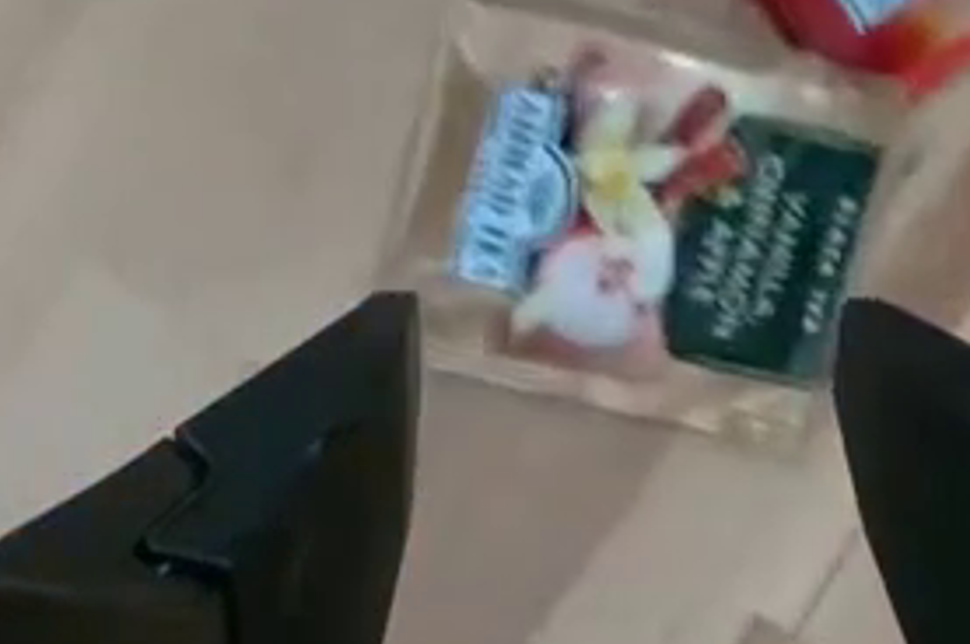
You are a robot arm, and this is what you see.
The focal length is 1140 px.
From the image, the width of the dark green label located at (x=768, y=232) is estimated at 29 millimetres.
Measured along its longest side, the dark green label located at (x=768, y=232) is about 42 millimetres.
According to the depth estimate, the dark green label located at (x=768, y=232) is 190 millimetres from the camera.
